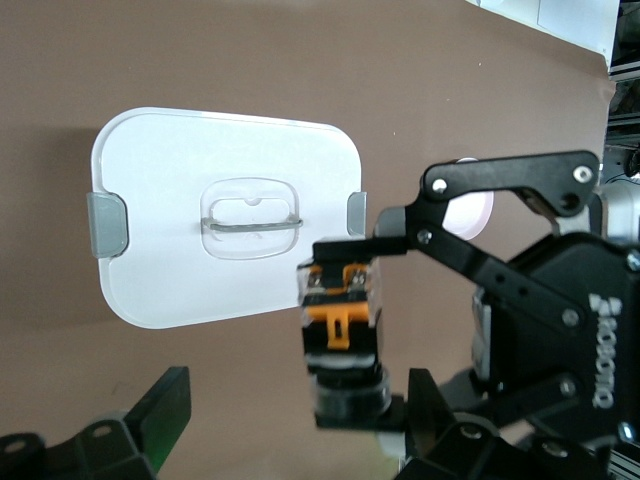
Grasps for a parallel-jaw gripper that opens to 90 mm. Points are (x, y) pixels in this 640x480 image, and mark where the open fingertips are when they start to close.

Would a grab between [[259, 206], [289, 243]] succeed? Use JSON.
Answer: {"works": true}

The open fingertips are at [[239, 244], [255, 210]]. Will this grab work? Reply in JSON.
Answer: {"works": true}

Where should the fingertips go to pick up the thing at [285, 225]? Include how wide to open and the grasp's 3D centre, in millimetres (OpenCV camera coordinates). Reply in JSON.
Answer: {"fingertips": [[258, 215], [258, 238]], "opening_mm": 27, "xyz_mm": [-77, -21, 462]}

